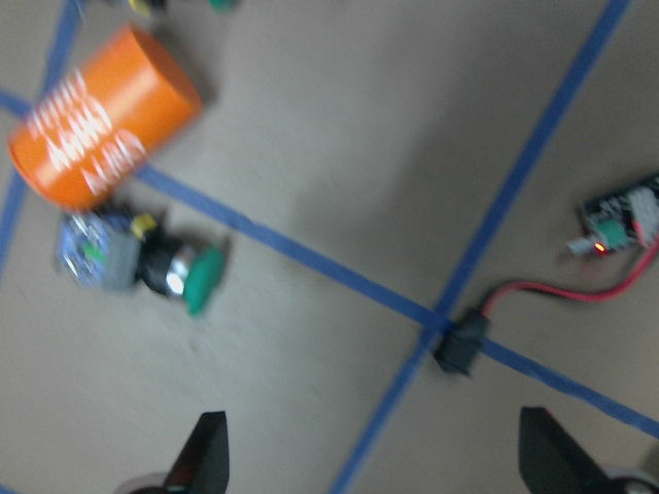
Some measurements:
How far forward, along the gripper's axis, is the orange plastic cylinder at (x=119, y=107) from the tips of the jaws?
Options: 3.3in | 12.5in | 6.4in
3.3in

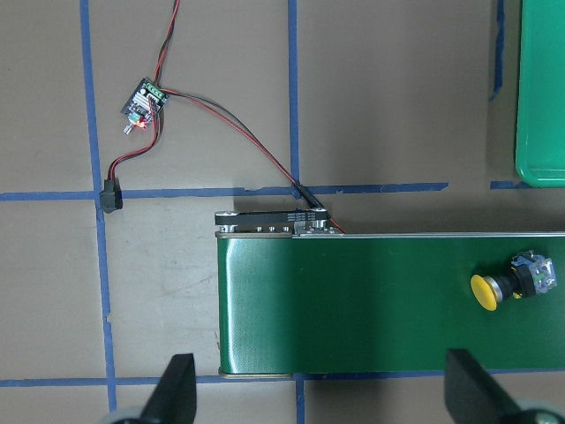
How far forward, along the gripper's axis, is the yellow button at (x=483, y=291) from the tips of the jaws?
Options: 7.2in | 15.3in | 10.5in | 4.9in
10.5in

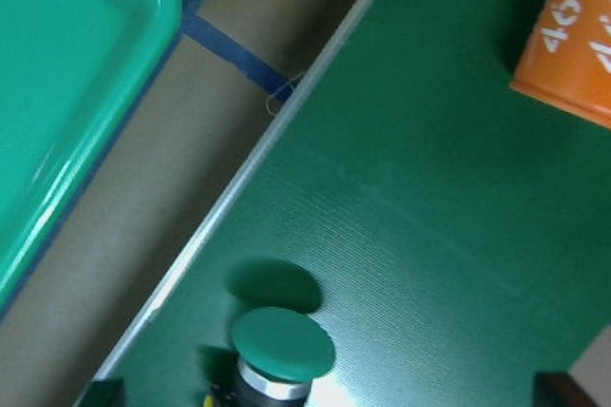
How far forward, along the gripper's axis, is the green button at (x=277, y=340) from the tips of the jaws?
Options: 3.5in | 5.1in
3.5in

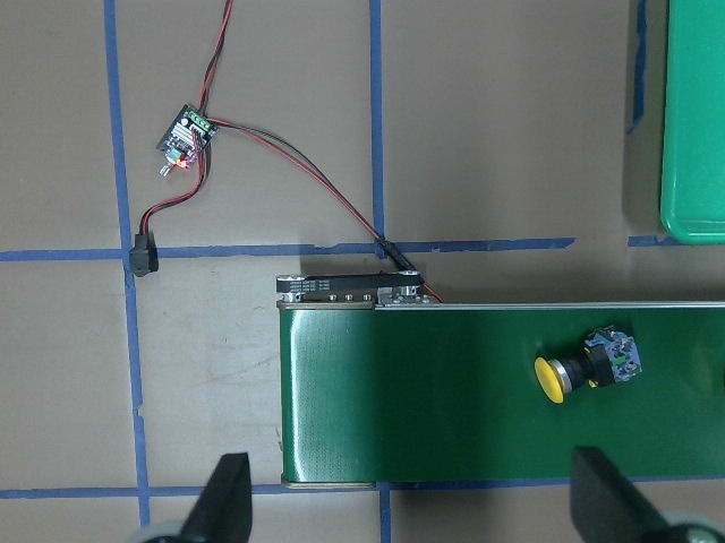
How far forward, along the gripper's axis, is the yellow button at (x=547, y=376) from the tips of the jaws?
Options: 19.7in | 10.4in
10.4in

